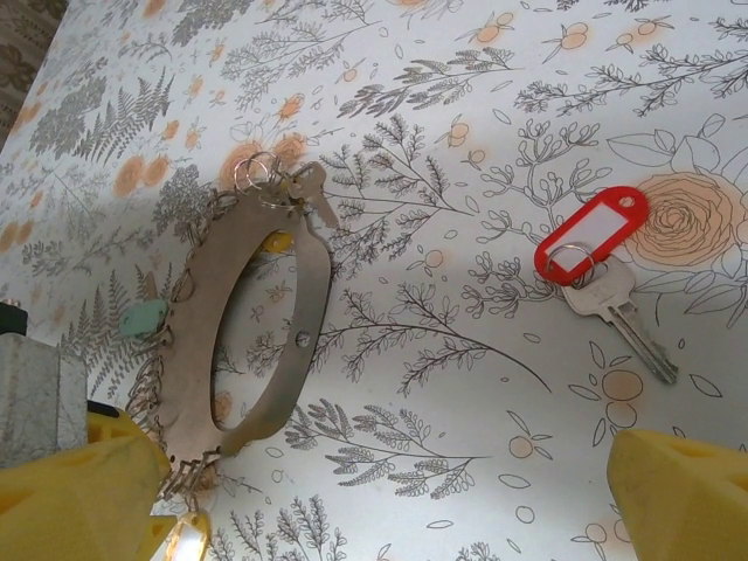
- If I pad the canvas so the red-headed key seen at (x=616, y=210) ends up centred, which side needs the extra padding, left or right?
- Right
- If the arm must stay on the far side of the bare metal key seen at (x=605, y=297) from the teal-headed key seen at (x=142, y=320), which side of the bare metal key seen at (x=605, y=297) should it be on, left or right?
- Right
- Does nudging the teal-headed key seen at (x=142, y=320) on its right side, as the camera sees it, move it closer or farther, relative to the red-headed key seen at (x=616, y=210)?
- Farther
- Which way should the camera turn, left or right, for the bare metal key seen at (x=605, y=297) to leave the frame before whatever is at the centre of the current view does?
- Left
